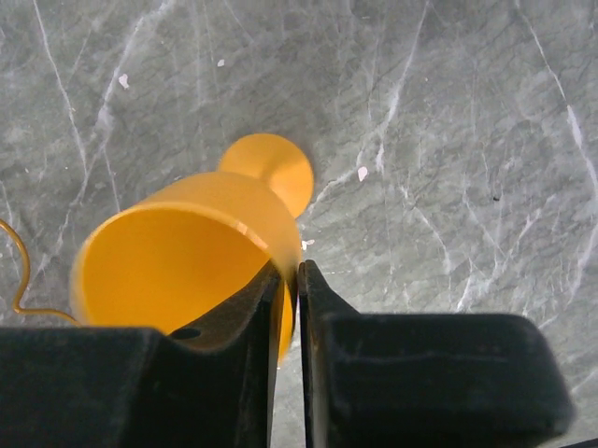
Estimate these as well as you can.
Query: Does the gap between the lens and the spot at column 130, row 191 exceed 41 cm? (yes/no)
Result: no
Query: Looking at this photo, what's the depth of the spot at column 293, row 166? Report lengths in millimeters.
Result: Roughly 281 mm.
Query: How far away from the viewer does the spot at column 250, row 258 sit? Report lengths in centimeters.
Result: It's about 19.5 cm away.
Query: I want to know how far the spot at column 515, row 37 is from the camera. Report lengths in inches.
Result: Approximately 10.0 in.
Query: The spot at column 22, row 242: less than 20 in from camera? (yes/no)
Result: yes
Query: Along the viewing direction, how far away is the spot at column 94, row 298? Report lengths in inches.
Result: I'd say 5.4 in.
